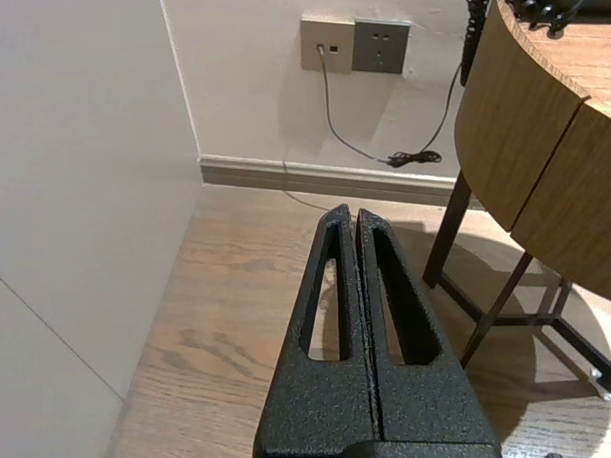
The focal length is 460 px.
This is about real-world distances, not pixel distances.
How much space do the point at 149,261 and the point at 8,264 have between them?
32.3cm

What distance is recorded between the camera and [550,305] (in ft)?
2.91

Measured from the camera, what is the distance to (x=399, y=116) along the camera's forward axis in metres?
0.84

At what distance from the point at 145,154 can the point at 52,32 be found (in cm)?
26.1

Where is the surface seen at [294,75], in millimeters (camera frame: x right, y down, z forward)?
(-18, -267, 810)

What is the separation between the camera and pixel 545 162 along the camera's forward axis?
1.190 feet

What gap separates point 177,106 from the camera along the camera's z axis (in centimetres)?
85.7

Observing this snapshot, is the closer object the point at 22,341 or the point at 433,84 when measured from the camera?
the point at 22,341

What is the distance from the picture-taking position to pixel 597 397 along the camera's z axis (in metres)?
0.76

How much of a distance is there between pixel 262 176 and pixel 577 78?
0.74m

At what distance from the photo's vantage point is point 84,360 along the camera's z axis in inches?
26.11

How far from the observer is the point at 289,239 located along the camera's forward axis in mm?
956

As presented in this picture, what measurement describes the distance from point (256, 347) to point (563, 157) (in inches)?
24.11

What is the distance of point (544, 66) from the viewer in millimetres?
333

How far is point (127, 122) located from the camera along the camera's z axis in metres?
0.70

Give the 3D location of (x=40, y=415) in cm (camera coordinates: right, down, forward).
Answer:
(-33.3, 23.4, 58.3)

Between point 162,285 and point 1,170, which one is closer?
point 1,170

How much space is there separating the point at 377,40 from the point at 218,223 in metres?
0.49

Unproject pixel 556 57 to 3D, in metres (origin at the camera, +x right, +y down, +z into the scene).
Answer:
(0.191, -0.131, 0.349)

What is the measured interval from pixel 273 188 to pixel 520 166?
693mm

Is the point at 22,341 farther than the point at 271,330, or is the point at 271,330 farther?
the point at 271,330
